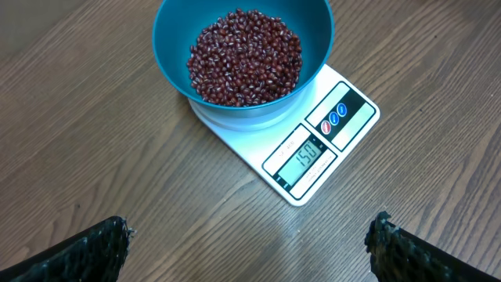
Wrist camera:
Please report the left/right offset of the white scale at [294, 142] from the gripper. No need to be exact.
48 mm to the right
If I'm the end effector, what's the offset to the blue bowl at [185, 16] from my fingertips? No need to be exact.
71 mm to the left; 74 mm up; 233 mm forward
If the hand keeps moving straight where it points, how far until the fingertips are level with the white scale at [294, 142]? No need to be exact.
~182 mm
